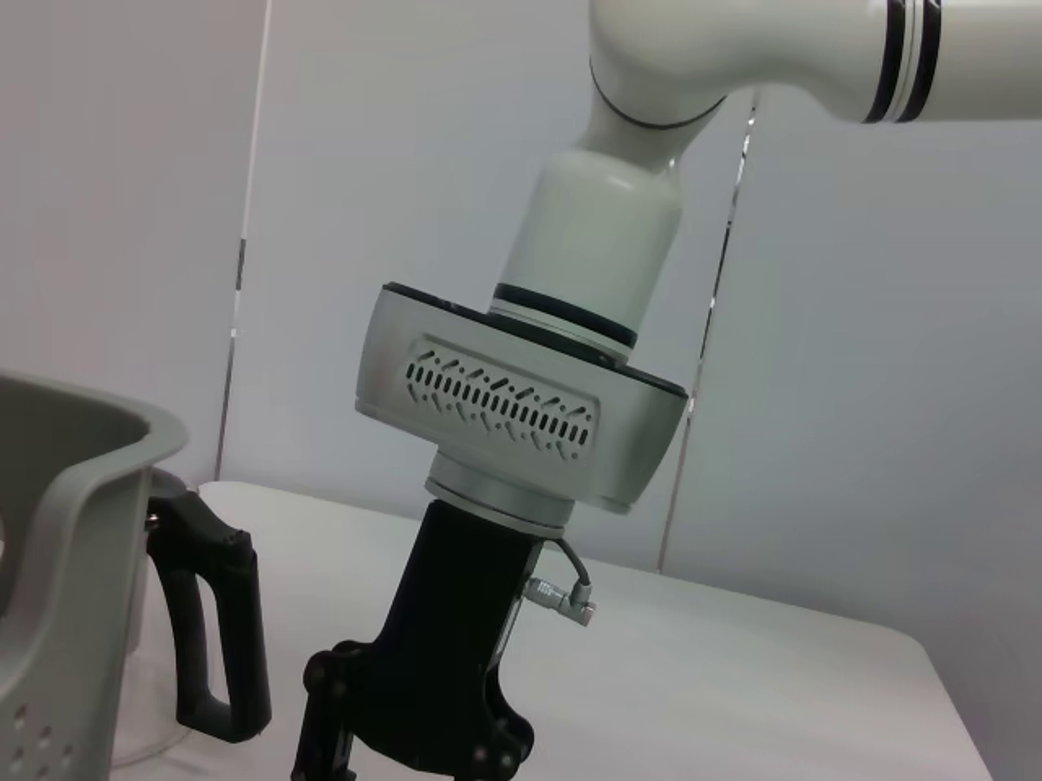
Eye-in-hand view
Suppose a haze effect is added that grows stronger toward the bottom of the picture; which of the black handle or the white arm segment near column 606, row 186 looks hazier?
the black handle
Sweeping the gripper from the image's left edge toward its right edge, which object does it meet first, the black handle or the white arm segment?
the black handle
Which half of the photo would a careless crop have to discard to lose the black handle, right or left?
left
